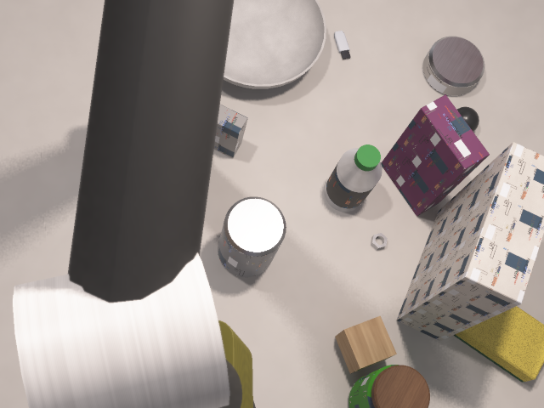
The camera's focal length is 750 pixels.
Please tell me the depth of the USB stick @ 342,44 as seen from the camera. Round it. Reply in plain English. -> 1.10 meters from the camera.
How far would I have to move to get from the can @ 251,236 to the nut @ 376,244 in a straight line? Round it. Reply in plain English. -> About 0.21 meters apart.
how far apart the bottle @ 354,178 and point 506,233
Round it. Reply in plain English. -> Around 0.21 meters, point to point.
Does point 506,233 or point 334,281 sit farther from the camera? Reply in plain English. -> Point 334,281, I'd say.
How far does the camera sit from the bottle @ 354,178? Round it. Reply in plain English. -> Its depth is about 0.93 meters.
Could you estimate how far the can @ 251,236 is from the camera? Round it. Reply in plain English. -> Roughly 0.88 meters.
